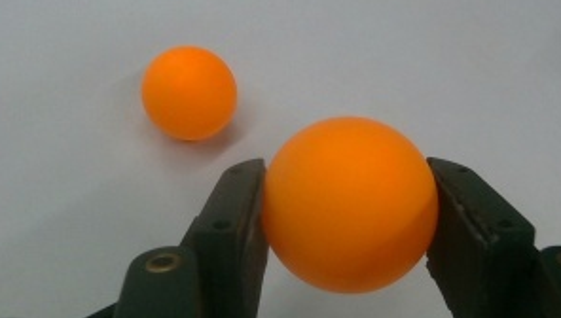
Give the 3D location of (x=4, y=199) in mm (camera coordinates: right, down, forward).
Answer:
(-107, 16, 165)

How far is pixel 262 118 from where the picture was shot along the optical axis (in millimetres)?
206

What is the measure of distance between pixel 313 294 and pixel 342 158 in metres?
0.110

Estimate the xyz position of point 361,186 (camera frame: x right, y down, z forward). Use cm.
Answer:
(1.4, 0.5, 7.0)

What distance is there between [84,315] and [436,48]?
0.237 metres

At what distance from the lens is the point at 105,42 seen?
0.210 meters

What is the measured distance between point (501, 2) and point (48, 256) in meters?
0.323

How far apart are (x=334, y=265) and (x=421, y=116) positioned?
169 millimetres

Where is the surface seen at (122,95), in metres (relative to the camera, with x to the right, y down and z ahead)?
(-0.074, -0.030, 0.198)

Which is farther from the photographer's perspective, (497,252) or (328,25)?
(328,25)

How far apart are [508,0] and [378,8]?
0.378ft

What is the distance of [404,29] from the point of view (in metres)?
0.259

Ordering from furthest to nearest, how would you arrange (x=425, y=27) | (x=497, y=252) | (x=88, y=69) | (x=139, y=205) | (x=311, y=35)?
(x=425, y=27), (x=311, y=35), (x=88, y=69), (x=139, y=205), (x=497, y=252)

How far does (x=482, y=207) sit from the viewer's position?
6.5 cm

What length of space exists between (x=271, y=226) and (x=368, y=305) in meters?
0.101

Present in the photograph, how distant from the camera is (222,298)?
0.074m

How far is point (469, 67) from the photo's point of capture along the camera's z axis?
0.832 feet

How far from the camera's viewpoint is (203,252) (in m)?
0.073

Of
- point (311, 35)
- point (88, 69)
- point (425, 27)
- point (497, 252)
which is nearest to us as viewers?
point (497, 252)

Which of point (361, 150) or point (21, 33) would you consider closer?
point (361, 150)

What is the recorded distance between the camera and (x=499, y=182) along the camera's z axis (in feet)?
0.700

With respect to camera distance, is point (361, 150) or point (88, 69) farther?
point (88, 69)

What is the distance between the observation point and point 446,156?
0.216m
